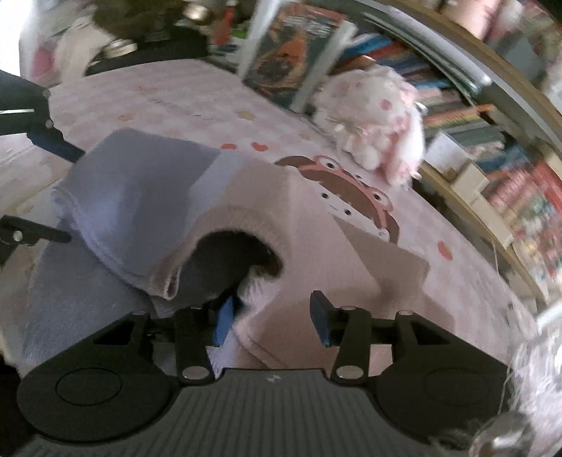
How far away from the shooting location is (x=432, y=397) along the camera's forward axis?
4.1 cm

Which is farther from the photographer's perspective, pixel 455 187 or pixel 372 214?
pixel 455 187

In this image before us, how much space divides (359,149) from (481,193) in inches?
11.14

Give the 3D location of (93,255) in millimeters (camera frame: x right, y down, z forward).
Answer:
(-142, 17, 171)

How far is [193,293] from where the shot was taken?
148 mm

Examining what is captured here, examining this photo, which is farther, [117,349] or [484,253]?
[484,253]

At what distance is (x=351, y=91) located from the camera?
385 millimetres

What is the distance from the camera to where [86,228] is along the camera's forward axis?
0.523ft

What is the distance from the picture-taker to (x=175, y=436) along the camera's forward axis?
0.035m

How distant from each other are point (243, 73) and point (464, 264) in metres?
0.615

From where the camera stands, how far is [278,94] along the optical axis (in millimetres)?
469

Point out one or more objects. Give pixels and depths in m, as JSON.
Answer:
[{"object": "fluffy pink-and-white plush toy", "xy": [379, 116], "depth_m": 0.360}, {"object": "pink checked cartoon-print desk", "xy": [468, 281], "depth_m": 0.322}]

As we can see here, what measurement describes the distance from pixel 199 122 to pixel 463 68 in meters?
0.455

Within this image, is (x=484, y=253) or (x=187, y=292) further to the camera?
(x=484, y=253)

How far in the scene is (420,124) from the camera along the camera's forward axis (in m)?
0.353

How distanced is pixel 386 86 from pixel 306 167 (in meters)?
0.195

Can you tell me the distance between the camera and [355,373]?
0.181 feet

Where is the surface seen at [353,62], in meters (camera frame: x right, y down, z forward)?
(0.172, -0.370, 0.456)
